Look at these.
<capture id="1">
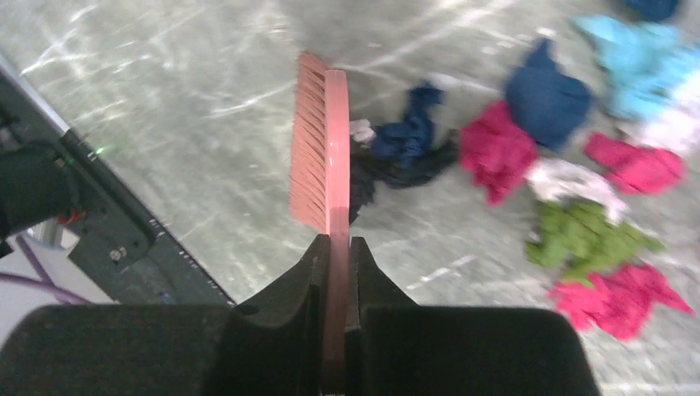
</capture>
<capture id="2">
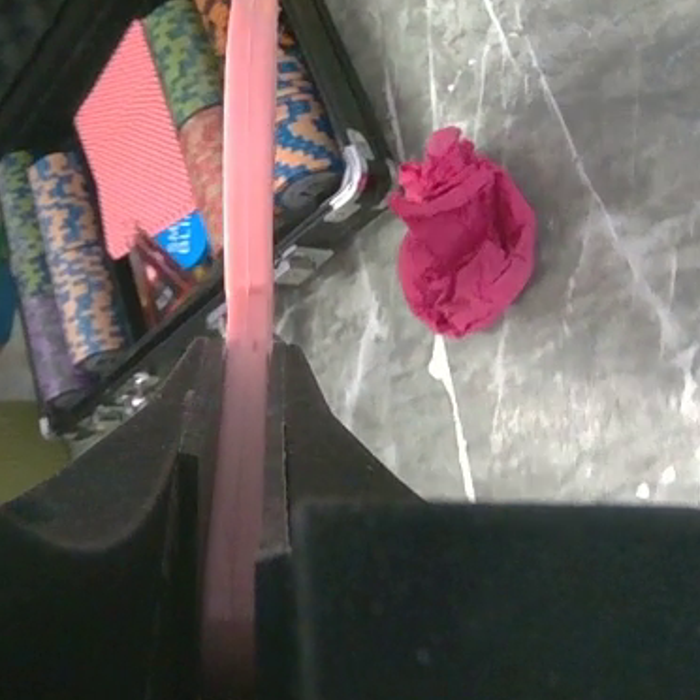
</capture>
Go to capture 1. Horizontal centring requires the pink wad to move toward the left.
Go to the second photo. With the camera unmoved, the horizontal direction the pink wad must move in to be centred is left.
